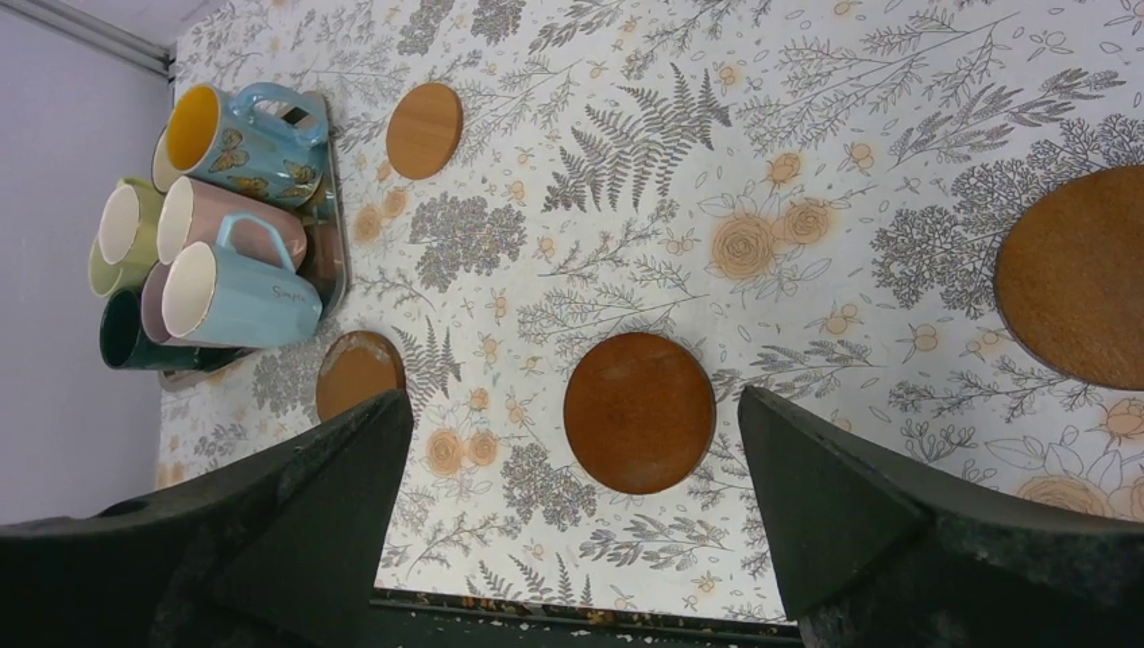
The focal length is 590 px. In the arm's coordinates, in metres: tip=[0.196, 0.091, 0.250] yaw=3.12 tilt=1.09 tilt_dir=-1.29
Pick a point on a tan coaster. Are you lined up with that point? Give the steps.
Tan coaster: at (1070, 270)
Going straight down, the gripper lands at: (777, 404)
Gap right in the picture ≈ 0.149 m
Gap up in the picture ≈ 0.064 m
Picture right, in the arm's axes = (cos(yaw), sin(yaw)) = (cos(3.12), sin(3.12)) = (-1.000, 0.022)
Picture up, in the arm's axes = (-sin(yaw), cos(yaw)) = (-0.022, -1.000)
Move = gap right × picture right + gap up × picture up = 0.149 × (-1.000, 0.022) + 0.064 × (-0.022, -1.000) = (-0.150, -0.061) m
Goal = tip + move = (0.196, 0.091) + (-0.150, -0.061) = (0.046, 0.030) m
Length of the move = √((-0.150)² + (-0.061)²) = 0.162 m
Lined up (within 0.02 m)? 0.162 ≥ 0.02, so no
